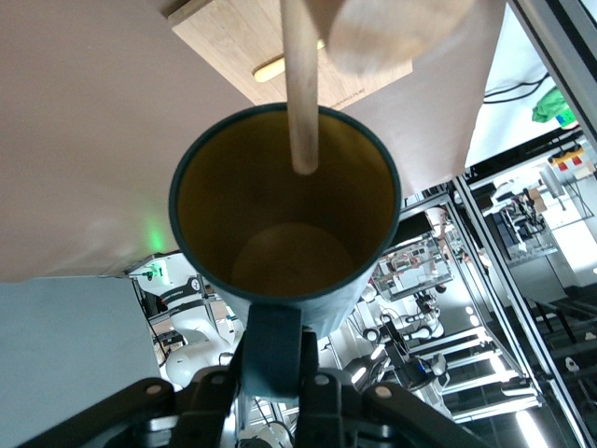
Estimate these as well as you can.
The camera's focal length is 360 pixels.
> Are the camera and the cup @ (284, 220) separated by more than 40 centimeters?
No.
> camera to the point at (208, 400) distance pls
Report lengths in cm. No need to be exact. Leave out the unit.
11
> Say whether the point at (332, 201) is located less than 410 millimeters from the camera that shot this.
Yes.
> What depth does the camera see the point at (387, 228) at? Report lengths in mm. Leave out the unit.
138
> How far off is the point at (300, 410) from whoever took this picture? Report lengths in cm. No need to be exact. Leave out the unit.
10
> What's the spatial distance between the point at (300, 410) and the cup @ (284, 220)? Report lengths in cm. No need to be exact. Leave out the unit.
12
